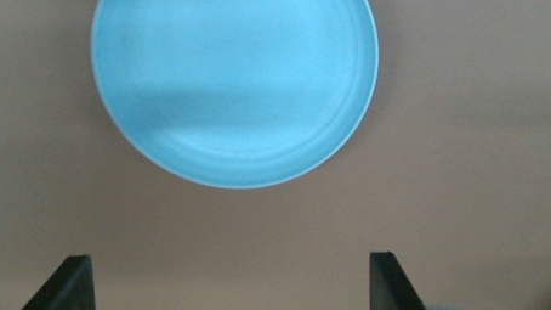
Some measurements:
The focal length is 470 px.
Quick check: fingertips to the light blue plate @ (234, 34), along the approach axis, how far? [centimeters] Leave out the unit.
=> 18.6
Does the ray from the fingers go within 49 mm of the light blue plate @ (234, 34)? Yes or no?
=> no
